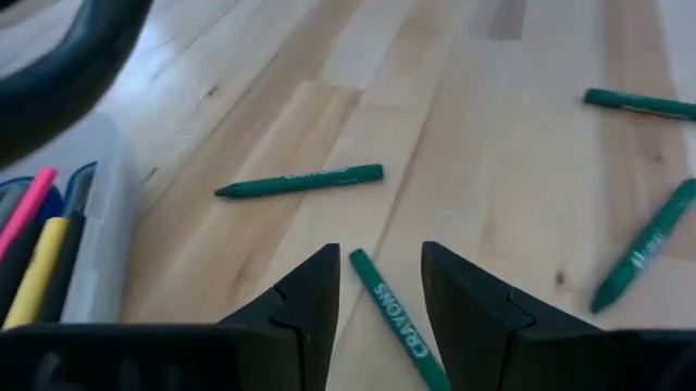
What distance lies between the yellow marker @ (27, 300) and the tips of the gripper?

About 13.7 cm

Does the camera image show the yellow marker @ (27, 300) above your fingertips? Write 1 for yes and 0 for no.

0

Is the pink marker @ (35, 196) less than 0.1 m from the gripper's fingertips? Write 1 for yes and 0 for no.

0

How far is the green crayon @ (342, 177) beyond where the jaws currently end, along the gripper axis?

About 8.0 cm

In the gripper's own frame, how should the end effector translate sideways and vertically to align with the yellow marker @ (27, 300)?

13.4 cm to the left and 2.7 cm down

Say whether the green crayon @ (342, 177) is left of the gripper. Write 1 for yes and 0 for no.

1

